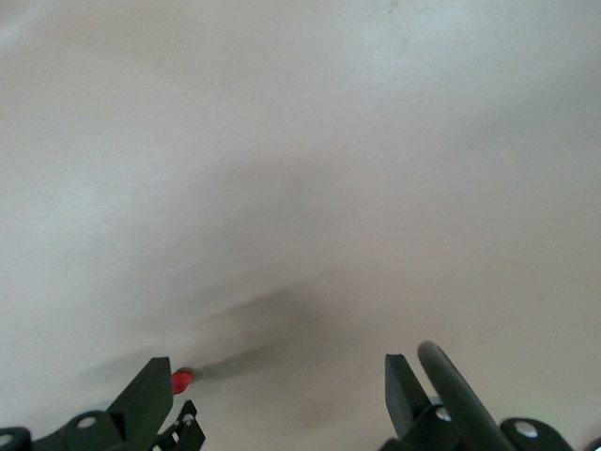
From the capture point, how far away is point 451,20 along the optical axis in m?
0.38

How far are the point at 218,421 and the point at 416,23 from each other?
0.61 metres

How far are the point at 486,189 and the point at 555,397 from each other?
0.34 meters

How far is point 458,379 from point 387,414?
18.82 inches

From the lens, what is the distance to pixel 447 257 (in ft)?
1.53

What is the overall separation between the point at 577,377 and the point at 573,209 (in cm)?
25.1

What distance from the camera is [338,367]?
52.5 cm

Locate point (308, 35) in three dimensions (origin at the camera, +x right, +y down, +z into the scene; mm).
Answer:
(6, -210, 396)

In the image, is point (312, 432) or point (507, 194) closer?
point (507, 194)

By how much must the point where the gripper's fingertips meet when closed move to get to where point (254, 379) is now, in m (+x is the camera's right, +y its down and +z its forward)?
(-0.060, 0.167, 0.376)

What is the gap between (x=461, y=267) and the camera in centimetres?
46.8

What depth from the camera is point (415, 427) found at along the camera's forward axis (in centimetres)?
9.9

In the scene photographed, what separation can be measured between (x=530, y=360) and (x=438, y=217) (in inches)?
10.06

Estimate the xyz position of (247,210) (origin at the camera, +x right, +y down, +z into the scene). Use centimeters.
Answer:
(-7.0, -2.0, 46.0)

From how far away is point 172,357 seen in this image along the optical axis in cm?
53.6

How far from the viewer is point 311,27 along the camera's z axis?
0.39 meters

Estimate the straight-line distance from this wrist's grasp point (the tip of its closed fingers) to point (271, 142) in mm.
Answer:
314

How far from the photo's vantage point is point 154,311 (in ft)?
1.68

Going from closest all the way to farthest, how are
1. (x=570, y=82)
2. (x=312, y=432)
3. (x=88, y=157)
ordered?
(x=570, y=82) → (x=88, y=157) → (x=312, y=432)

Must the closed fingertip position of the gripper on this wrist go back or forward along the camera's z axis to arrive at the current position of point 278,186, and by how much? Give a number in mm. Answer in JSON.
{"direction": "forward", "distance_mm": 285}

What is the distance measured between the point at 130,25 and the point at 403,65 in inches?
12.06

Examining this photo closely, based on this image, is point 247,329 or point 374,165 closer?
point 374,165

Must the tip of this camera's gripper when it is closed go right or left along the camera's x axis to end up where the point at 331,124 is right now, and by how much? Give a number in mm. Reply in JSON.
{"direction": "right", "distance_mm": 45}

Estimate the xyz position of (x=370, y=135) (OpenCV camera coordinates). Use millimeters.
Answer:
(79, -107, 425)

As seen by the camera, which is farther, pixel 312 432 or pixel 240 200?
pixel 312 432

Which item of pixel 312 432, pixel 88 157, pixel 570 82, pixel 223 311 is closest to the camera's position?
pixel 570 82

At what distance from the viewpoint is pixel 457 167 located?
43.0 cm
